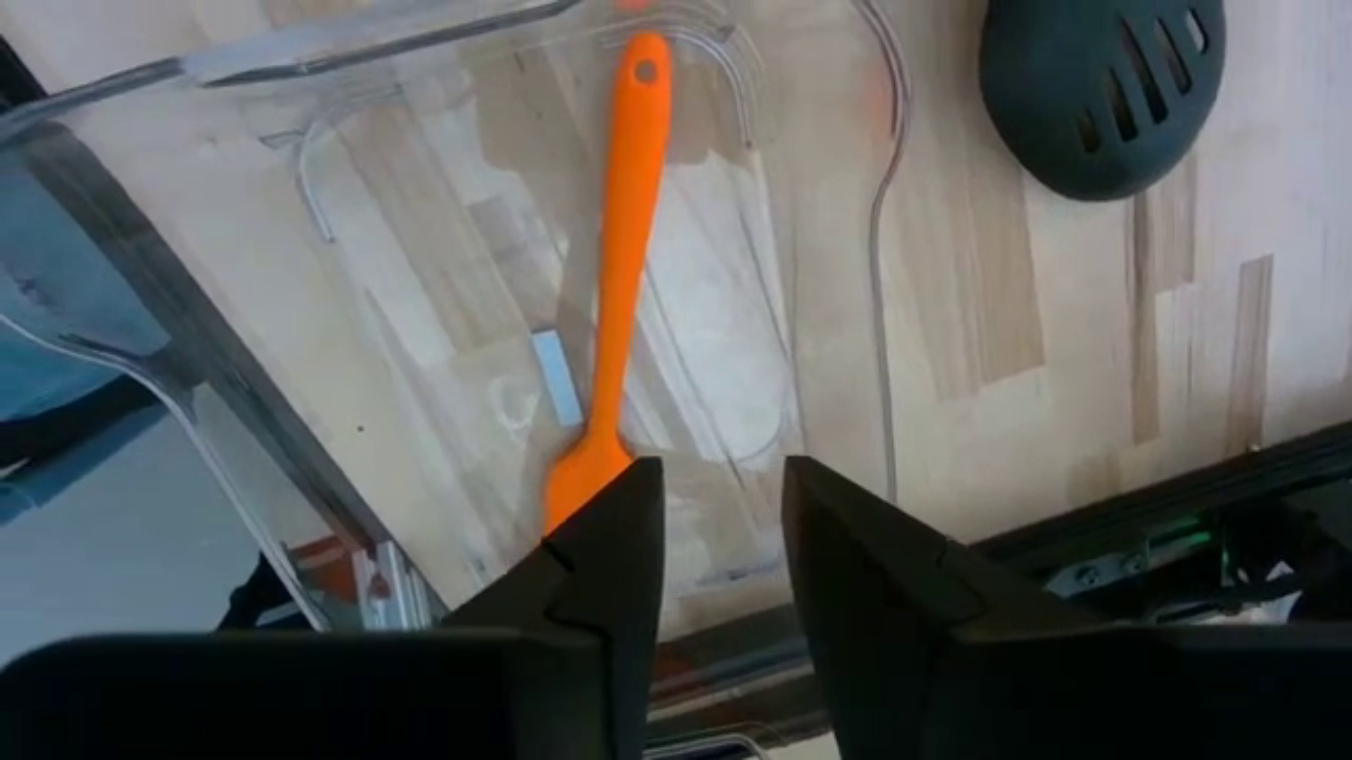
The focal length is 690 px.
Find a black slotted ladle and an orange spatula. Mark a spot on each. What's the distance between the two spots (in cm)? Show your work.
Black slotted ladle: pixel (1099, 85), depth ≈ 19.6 cm
Orange spatula: pixel (613, 317), depth ≈ 24.4 cm
Offset across the image ≈ 15.7 cm
Depth offset = 24.4 - 19.6 = 4.8 cm
Total distance = √(offset across the image² + depth offset²) = √(15.7² + 4.8²) = 16.4 cm
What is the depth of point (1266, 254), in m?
0.253
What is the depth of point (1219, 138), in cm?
23.2
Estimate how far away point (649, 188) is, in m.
0.222
